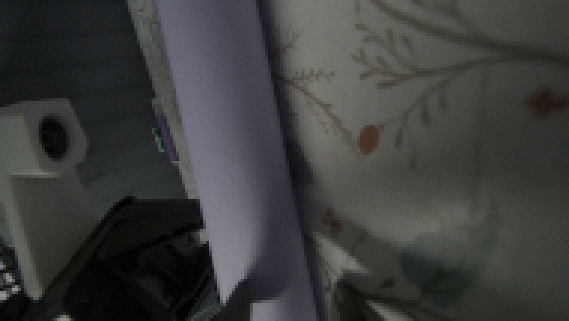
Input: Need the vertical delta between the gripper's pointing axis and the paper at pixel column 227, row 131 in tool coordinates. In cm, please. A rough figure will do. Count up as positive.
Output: +6
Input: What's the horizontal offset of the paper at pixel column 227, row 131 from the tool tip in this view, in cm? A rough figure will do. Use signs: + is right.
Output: -2
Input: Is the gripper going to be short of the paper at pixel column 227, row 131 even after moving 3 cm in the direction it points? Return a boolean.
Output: False
